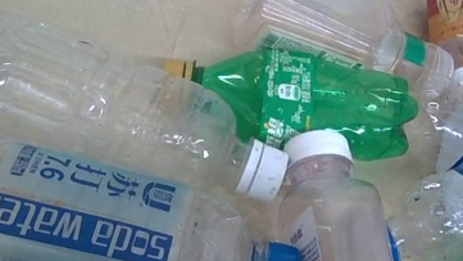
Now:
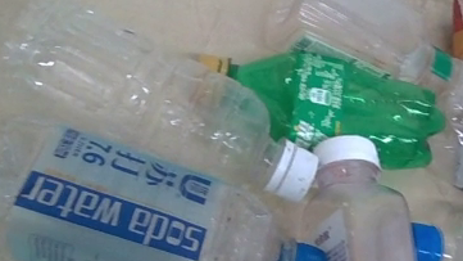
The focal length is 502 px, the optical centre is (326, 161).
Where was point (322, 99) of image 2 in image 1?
[291, 95]
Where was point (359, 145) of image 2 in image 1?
[330, 139]
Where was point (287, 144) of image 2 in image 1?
[255, 144]
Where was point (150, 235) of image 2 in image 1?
[114, 247]
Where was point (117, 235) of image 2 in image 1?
[79, 249]
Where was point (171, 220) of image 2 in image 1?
[135, 230]
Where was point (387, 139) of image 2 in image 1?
[361, 130]
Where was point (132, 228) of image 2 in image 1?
[95, 241]
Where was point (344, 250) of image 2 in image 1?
[316, 247]
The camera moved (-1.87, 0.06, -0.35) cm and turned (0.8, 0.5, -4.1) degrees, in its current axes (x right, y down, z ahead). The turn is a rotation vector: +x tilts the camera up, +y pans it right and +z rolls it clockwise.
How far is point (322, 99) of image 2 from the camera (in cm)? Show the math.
Match in image 1: (291, 95)
Lens distortion: small
Corrected for the turn = (291, 95) rotated by (-0.8, -0.5, 4.1) degrees = (291, 100)
Shift in x = 291 - 322 = -31 px
Pixels from centre = 291 - 326 = -35 px
Depth = (focal length · move right - pixels from centre · move ahead) / shift = (502 · (-1.87) - (-35) · (-0.35)) / (-31) = (-938.74 - 12.25) / (-31) = -950.99 / (-31) = 30.7 cm
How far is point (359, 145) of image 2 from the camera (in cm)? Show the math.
Match in image 1: (330, 139)
Lens distortion: small
Corrected for the turn = (330, 139) rotated by (-0.8, -0.5, 4.1) degrees = (327, 146)
Shift in x = 327 - 359 = -32 px
Pixels from centre = 327 - 326 = 1 px
Depth = (focal length · move right - pixels from centre · move ahead) / shift = (502 · (-1.87) - 1 · (-0.35)) / (-32) = (-938.74 - (-0.35)) / (-32) = -938.39 / (-32) = 29.3 cm
